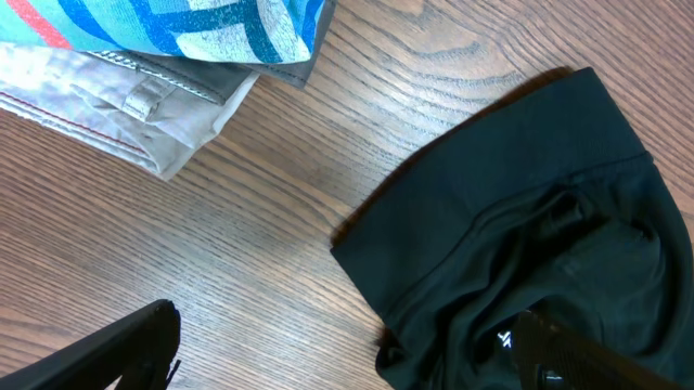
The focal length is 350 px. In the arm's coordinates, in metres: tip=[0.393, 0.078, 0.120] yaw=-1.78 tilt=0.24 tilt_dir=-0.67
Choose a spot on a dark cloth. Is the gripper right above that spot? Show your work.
Dark cloth: at (526, 221)
Spot straight below the gripper: (324, 201)
Error right in the image ≈ 0.120 m
Error up in the image ≈ -0.008 m
Image right, in the arm's axes = (cos(yaw), sin(yaw)) = (cos(-1.78), sin(-1.78)) = (-0.208, -0.978)
Image up, in the arm's axes = (-sin(yaw), cos(yaw)) = (0.978, -0.208)
Move = error right × image right + error up × image up = 0.120 × (-0.208, -0.978) + (-0.008) × (0.978, -0.208) = (-0.033, -0.116) m
Target = tip + move = (0.393, 0.078) + (-0.033, -0.116) = (0.360, -0.038) m
Length of the move = √((-0.033)² + (-0.116)²) = 0.121 m
Lined up (within 0.02 m)? 0.121 ≥ 0.02, so no
